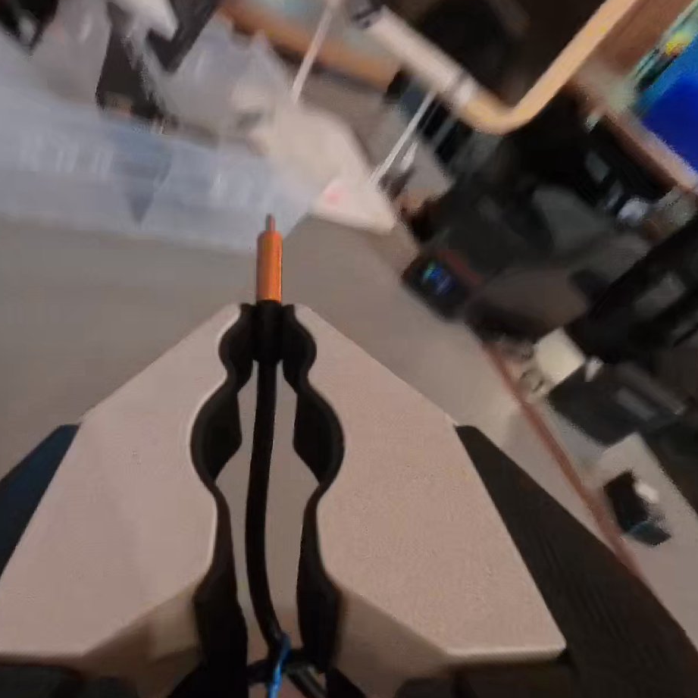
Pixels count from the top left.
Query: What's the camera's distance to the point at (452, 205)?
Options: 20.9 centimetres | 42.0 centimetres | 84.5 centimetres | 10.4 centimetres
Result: 84.5 centimetres
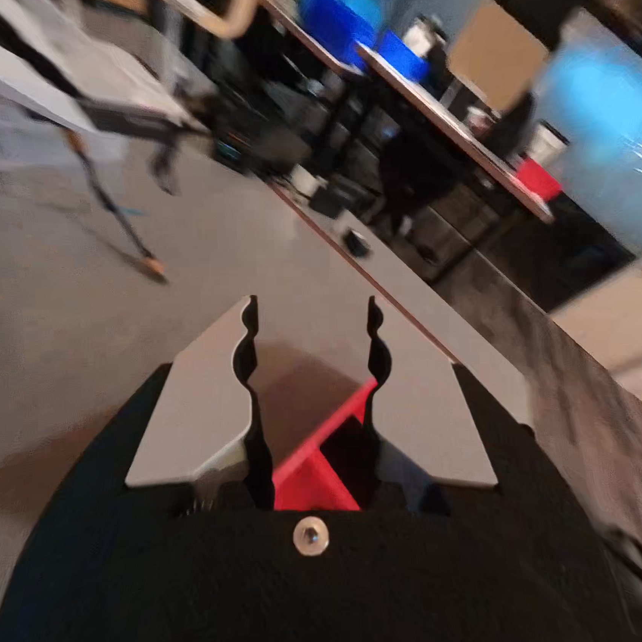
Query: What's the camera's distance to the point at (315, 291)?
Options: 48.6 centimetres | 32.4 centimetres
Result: 48.6 centimetres
